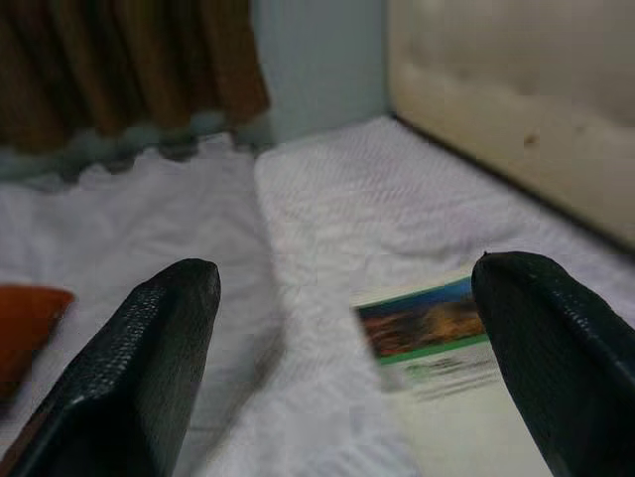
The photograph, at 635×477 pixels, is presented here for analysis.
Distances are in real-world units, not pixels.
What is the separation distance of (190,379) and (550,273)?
0.074 metres

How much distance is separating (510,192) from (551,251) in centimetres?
18.2

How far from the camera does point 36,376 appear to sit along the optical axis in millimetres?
463

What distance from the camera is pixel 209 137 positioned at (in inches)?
40.09

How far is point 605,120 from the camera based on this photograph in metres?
0.493

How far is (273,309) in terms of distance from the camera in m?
0.508

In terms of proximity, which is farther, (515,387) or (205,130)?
(205,130)

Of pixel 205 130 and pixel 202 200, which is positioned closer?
pixel 202 200

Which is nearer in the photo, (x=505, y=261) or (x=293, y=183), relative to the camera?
(x=505, y=261)

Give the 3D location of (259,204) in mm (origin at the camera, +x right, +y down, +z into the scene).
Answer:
(-119, -66, 785)

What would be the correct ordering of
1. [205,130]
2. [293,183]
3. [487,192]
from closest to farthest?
[487,192] < [293,183] < [205,130]

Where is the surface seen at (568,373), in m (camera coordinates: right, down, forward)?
(0.041, 0.022, 0.065)

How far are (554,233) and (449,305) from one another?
9.08 inches

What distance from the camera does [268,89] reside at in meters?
1.020

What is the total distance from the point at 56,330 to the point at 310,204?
45.4 centimetres

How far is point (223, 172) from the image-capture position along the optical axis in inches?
34.81

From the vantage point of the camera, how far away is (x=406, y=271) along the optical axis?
1.858 feet

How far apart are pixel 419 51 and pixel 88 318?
812mm

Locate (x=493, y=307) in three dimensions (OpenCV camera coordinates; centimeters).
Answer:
(4.0, 1.6, 9.1)

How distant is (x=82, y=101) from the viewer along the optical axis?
2.885 ft

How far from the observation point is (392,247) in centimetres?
61.9

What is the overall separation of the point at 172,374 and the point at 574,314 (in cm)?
7.0

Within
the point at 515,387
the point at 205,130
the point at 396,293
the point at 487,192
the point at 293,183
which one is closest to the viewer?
the point at 515,387
